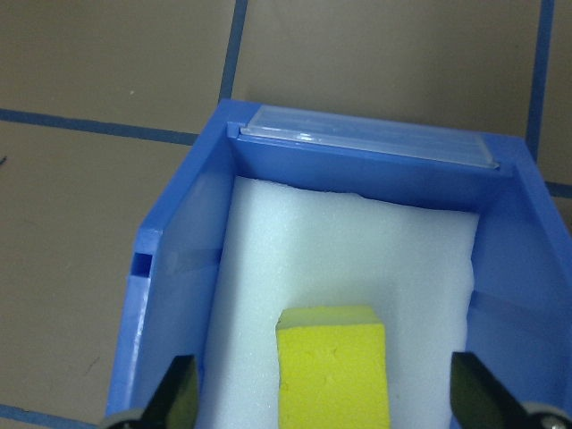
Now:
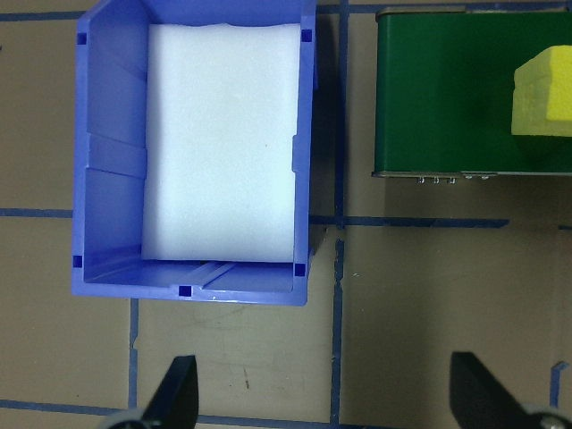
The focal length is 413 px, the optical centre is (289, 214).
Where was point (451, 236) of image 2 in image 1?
out of view
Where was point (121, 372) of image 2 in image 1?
out of view
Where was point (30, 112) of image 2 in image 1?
[30, 259]
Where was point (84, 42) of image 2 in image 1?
[146, 272]
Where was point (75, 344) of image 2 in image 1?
out of view
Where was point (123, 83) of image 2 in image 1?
[189, 290]
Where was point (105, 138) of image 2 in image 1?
hidden
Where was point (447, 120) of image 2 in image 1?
out of view
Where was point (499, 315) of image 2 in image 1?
out of view
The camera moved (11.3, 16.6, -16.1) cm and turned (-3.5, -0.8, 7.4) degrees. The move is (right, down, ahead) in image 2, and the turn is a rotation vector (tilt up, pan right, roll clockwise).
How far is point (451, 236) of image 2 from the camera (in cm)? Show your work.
Same point in image 1: out of view, so can't triangulate
Estimated depth ≈ 45.3 cm
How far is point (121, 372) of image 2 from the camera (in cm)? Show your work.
Same point in image 1: out of view, so can't triangulate
Estimated depth ≈ 49.4 cm
